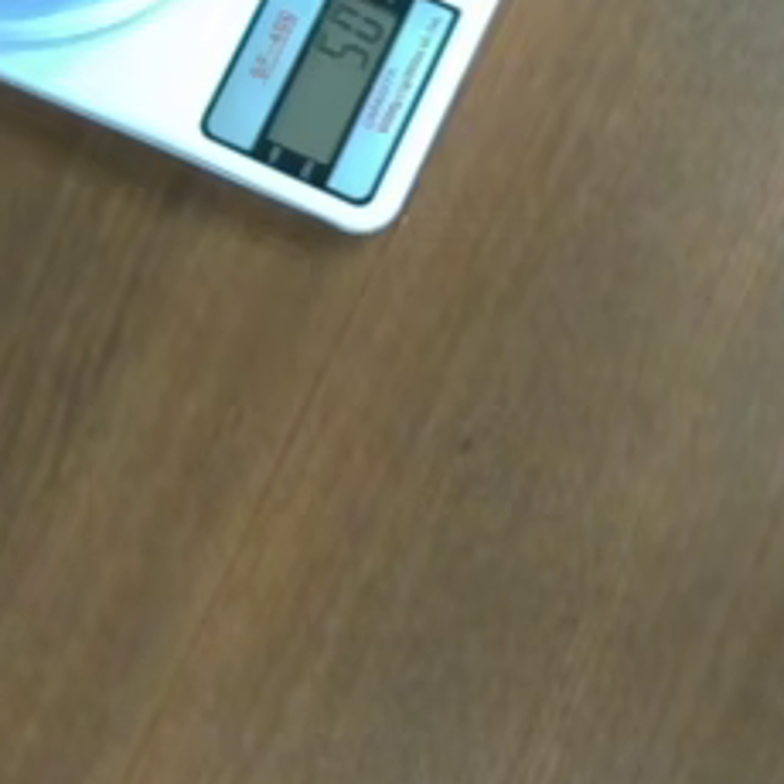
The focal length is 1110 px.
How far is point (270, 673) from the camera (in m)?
0.321
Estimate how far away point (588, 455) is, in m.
0.325
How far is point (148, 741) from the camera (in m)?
0.320
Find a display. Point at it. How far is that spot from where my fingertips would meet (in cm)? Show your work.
Where the fingertips would meet: at (409, 758), depth ≈ 9.5 cm
Display: at (332, 80), depth ≈ 33.0 cm
Forward = object depth − fingertip depth = 33.0 − 9.5 = 23.5 cm
Right of the fingertips ≈ -2.5 cm
Down from the fingertips ≈ -11.9 cm
Total distance = √(forward² + right² + down²) = √(23.5² + (-2.5)² + (-11.9)²) = 26.5 cm
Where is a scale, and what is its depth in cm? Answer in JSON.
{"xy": [264, 42], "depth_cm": 33.1}
